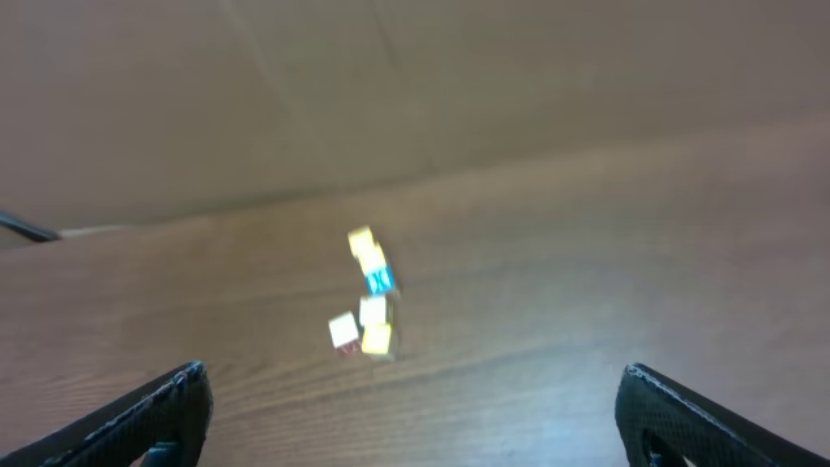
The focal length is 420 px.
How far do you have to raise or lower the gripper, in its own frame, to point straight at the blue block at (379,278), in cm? Shift 18.3 cm down.
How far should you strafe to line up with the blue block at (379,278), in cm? Roughly 4.0 cm to the left.
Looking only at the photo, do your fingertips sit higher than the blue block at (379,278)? No.
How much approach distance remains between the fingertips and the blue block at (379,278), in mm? The blue block at (379,278) is 353 mm ahead.
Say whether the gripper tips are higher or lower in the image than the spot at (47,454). In the image, the gripper tips appear higher than the spot at (47,454).
